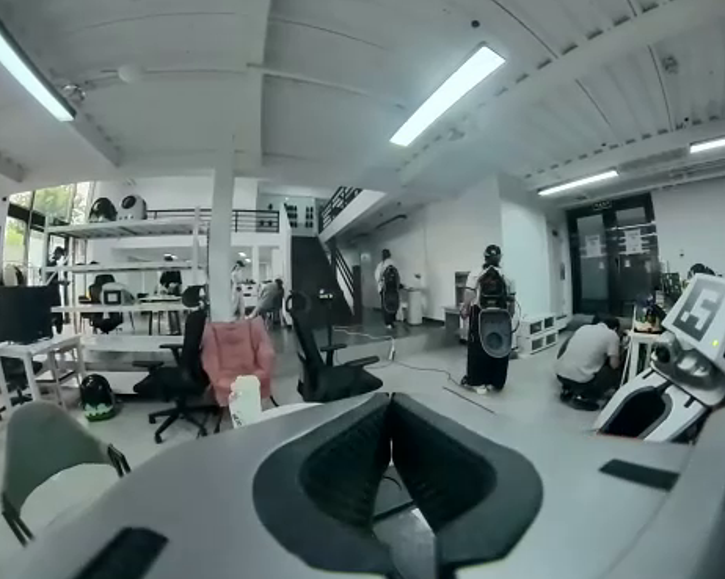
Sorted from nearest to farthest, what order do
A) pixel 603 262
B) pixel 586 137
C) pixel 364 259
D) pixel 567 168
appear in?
1. pixel 586 137
2. pixel 567 168
3. pixel 603 262
4. pixel 364 259

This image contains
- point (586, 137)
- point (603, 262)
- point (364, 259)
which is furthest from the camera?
point (364, 259)

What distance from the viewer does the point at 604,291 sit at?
334.6 cm

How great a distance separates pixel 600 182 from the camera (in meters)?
2.61

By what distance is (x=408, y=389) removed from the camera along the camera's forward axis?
2.51 m

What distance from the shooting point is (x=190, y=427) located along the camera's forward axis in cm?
166.7

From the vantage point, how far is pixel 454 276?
3960mm

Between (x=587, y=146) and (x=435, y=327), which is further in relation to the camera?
(x=435, y=327)

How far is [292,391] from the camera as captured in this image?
2495 millimetres

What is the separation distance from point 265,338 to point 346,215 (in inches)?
130.81

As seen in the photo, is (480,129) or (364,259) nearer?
(480,129)

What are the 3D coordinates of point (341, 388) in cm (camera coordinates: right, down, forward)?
(-15.4, 68.8, 160.4)

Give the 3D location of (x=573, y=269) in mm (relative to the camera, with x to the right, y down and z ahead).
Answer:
(4463, -391, 3925)

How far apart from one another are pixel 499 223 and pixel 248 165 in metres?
3.54

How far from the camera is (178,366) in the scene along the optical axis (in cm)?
162.6

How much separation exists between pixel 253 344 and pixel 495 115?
132.25 inches

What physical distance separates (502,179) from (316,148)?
9.014 feet

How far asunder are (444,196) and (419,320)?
7.828ft

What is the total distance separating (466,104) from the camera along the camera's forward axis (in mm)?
1738

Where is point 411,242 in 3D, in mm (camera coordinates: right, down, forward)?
(1049, -1007, 4921)

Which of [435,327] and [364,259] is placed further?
[364,259]

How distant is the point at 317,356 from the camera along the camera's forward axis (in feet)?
5.25

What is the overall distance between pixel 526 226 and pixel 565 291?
198.7 centimetres
